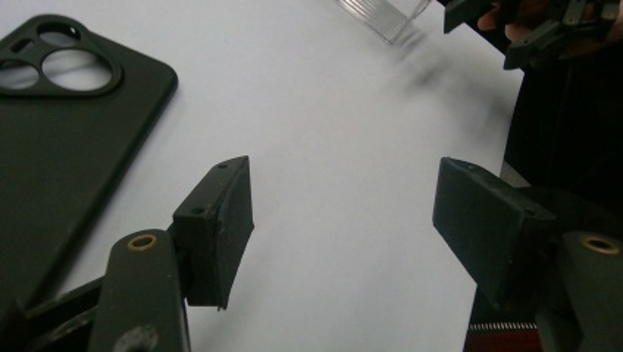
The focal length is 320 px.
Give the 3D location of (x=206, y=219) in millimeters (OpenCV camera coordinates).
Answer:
(-23, 10, 71)

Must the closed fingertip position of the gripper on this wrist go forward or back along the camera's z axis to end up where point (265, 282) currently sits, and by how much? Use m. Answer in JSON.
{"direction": "forward", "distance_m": 0.045}

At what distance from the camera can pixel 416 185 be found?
245 mm

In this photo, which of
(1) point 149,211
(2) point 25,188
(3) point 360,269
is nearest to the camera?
(2) point 25,188

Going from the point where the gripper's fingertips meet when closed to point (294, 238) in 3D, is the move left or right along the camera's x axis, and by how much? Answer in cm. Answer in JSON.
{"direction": "left", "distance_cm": 1.9}

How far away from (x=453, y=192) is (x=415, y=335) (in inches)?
4.57

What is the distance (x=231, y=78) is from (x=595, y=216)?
325 millimetres

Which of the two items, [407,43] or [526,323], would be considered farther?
[407,43]

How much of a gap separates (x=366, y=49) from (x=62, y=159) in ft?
0.905

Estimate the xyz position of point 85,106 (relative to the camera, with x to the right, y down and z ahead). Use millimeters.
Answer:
(-109, -34, 153)

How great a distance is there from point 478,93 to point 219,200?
0.391m

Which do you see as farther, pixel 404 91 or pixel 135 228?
pixel 404 91

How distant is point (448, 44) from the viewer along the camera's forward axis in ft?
1.380

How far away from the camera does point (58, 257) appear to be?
0.387 feet

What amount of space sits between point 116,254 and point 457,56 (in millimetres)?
453

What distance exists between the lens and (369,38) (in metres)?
0.336

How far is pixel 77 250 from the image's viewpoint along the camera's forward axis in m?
0.125

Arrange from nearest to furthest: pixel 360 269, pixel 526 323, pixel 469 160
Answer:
1. pixel 360 269
2. pixel 526 323
3. pixel 469 160

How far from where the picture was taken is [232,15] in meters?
0.258

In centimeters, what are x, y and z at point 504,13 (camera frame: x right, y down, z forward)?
(18.1, -15.2, 29.6)

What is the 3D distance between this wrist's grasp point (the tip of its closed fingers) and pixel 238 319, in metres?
0.082

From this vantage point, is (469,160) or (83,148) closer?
(83,148)

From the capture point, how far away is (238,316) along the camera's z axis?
14.4 cm

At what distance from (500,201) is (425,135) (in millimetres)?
221

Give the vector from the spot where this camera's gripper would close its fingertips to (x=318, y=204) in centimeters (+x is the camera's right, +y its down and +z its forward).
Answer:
(-0.6, 1.5, 8.4)

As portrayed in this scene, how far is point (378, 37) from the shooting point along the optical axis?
346 mm

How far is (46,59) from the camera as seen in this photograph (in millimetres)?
169
